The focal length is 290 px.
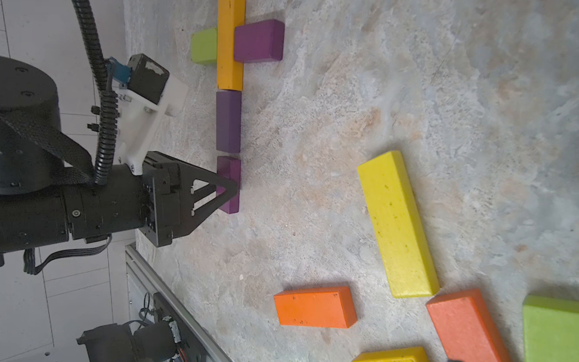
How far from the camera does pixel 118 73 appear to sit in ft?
0.832

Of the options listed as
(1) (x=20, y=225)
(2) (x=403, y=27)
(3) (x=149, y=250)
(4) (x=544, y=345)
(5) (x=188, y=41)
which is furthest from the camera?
(3) (x=149, y=250)

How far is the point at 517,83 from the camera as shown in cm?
15.3

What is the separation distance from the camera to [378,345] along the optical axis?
22.3 cm

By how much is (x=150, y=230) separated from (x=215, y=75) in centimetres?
19.3

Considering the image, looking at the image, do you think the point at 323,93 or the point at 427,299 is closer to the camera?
the point at 427,299

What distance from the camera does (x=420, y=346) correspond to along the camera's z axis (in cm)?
19.7

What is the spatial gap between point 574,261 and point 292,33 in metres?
0.252

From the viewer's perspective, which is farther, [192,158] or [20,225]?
[192,158]

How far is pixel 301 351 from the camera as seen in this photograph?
0.951ft

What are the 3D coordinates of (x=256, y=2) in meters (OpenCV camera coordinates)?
(-0.032, -0.164, 0.307)

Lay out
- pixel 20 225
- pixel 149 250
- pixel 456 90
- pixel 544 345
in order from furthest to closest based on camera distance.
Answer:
pixel 149 250
pixel 20 225
pixel 456 90
pixel 544 345

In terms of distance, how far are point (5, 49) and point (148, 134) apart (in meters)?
0.517

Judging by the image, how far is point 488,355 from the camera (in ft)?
0.503

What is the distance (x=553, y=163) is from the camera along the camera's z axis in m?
0.143

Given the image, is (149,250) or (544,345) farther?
(149,250)

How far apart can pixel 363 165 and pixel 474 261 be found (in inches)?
3.55

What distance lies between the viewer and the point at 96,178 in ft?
0.774

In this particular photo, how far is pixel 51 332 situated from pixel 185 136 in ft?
2.043

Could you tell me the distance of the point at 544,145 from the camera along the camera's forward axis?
0.146m

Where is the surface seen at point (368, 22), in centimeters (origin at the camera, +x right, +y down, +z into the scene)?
(5.7, -10.4, 21.6)

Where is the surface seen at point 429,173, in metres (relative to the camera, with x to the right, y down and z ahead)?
(0.092, -0.004, 0.188)

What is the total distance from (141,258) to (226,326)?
382 mm
